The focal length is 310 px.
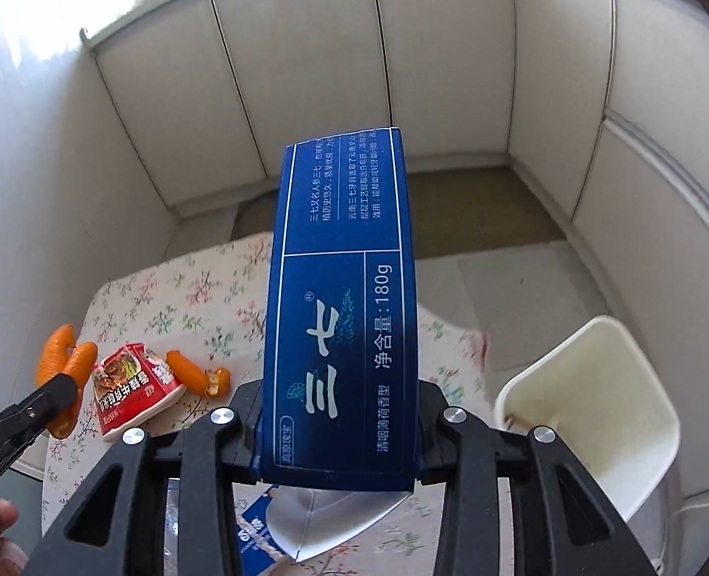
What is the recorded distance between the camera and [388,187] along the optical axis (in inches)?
3.54

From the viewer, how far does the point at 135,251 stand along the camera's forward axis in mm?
728

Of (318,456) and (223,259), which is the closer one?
(318,456)

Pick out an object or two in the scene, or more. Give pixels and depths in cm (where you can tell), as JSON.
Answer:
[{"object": "white bin", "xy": [593, 402]}, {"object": "tall blue carton", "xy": [345, 278], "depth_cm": 8.3}]

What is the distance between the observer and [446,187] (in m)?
0.89

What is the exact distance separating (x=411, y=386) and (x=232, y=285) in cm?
35.2

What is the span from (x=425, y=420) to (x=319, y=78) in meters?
0.83

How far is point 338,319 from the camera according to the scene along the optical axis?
3.16 inches

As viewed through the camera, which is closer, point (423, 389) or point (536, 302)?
point (423, 389)

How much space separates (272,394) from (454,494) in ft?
0.17

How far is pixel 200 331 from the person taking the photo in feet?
1.10

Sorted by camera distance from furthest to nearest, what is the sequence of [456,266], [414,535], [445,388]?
[456,266]
[445,388]
[414,535]

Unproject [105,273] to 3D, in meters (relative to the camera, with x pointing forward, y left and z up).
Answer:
(0.595, 0.643, 0.035)

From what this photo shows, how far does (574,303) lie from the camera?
0.58 meters

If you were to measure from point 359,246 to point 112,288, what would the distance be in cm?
55.0

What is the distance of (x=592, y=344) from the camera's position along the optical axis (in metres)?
0.30

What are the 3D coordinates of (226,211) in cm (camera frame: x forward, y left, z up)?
(96.4, 44.1, 26.4)

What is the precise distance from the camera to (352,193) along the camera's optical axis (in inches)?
3.53
